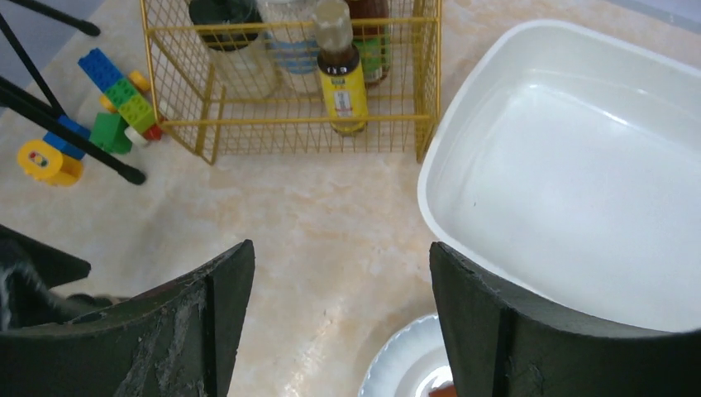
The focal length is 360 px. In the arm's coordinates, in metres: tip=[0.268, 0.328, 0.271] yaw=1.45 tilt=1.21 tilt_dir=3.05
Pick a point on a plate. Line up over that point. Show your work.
Plate: pixel (410, 368)
Where the gripper would land: (363, 298)
Gap right in the picture ≈ 0.045 m
Gap up in the picture ≈ -0.066 m
Picture right, in the arm's axes = (cos(yaw), sin(yaw)) = (cos(1.45), sin(1.45)) = (0.121, 0.993)
Picture up, in the arm's axes = (-sin(yaw), cos(yaw)) = (-0.993, 0.121)
Move = gap right × picture right + gap up × picture up = 0.045 × (0.121, 0.993) + (-0.066) × (-0.993, 0.121) = (0.071, 0.037) m
Goal = tip + move = (0.268, 0.328) + (0.071, 0.037) = (0.339, 0.365) m
Distance to move = √(0.071² + 0.037²) = 0.080 m
Lined up before the move (within 0.02 m)? 0.080 ≥ 0.02, so no
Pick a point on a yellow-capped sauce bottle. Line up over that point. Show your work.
Yellow-capped sauce bottle: pixel (341, 78)
Where the gripper would land: (363, 298)
Gap right in the picture ≈ -0.012 m
Gap up in the picture ≈ 0.171 m
Picture right, in the arm's axes = (cos(yaw), sin(yaw)) = (cos(1.45), sin(1.45)) = (0.121, 0.993)
Picture up, in the arm's axes = (-sin(yaw), cos(yaw)) = (-0.993, 0.121)
Move = gap right × picture right + gap up × picture up = -0.012 × (0.121, 0.993) + 0.171 × (-0.993, 0.121) = (-0.171, 0.009) m
Goal = tip + move = (0.268, 0.328) + (-0.171, 0.009) = (0.097, 0.337) m
Distance to move = √((-0.171)² + 0.009²) = 0.171 m
Lined up before the move (within 0.02 m)? 0.171 ≥ 0.02, so no
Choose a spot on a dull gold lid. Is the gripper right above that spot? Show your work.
Dull gold lid: pixel (334, 26)
Where the gripper would land: (363, 298)
Gap right in the picture ≈ -0.012 m
Gap up in the picture ≈ 0.177 m
Picture right, in the arm's axes = (cos(yaw), sin(yaw)) = (cos(1.45), sin(1.45)) = (0.121, 0.993)
Picture up, in the arm's axes = (-sin(yaw), cos(yaw)) = (-0.993, 0.121)
Move = gap right × picture right + gap up × picture up = -0.012 × (0.121, 0.993) + 0.177 × (-0.993, 0.121) = (-0.177, 0.010) m
Goal = tip + move = (0.268, 0.328) + (-0.177, 0.010) = (0.091, 0.338) m
Distance to move = √((-0.177)² + 0.010²) = 0.177 m
Lined up (within 0.02 m)? 0.177 ≥ 0.02, so no
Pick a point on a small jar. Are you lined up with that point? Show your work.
Small jar: pixel (244, 66)
Where the gripper would land: (363, 298)
Gap right in the picture ≈ -0.115 m
Gap up in the picture ≈ 0.221 m
Picture right, in the arm's axes = (cos(yaw), sin(yaw)) = (cos(1.45), sin(1.45)) = (0.121, 0.993)
Picture up, in the arm's axes = (-sin(yaw), cos(yaw)) = (-0.993, 0.121)
Move = gap right × picture right + gap up × picture up = -0.115 × (0.121, 0.993) + 0.221 × (-0.993, 0.121) = (-0.233, -0.087) m
Goal = tip + move = (0.268, 0.328) + (-0.233, -0.087) = (0.035, 0.241) m
Distance to move = √((-0.233)² + (-0.087)²) = 0.249 m
Lined up (within 0.02 m)? 0.249 ≥ 0.02, so no
